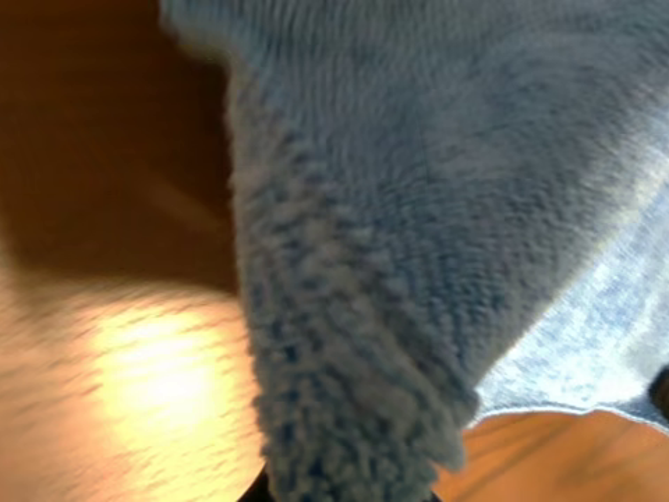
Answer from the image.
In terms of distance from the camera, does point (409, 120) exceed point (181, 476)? No.
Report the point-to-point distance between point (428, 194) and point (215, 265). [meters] 0.048 metres.
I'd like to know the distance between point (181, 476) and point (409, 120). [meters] 0.107 metres.
